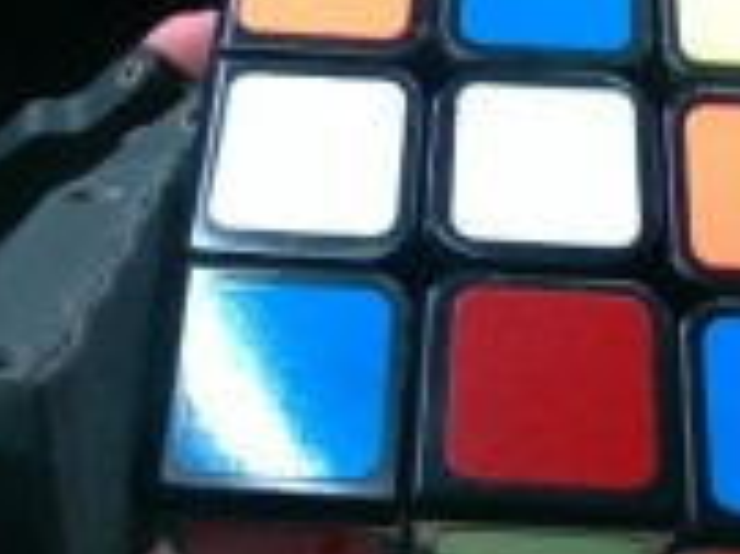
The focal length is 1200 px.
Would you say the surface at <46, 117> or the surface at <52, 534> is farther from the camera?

the surface at <46, 117>

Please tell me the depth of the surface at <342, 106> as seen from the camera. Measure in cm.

9.2 cm

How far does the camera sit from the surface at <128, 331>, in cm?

7.8 cm

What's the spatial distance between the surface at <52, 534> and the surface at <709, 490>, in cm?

4.2 cm

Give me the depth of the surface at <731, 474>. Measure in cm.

8.1 cm

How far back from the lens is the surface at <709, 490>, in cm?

8.0 cm

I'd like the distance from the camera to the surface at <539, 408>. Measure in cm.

8.1 cm

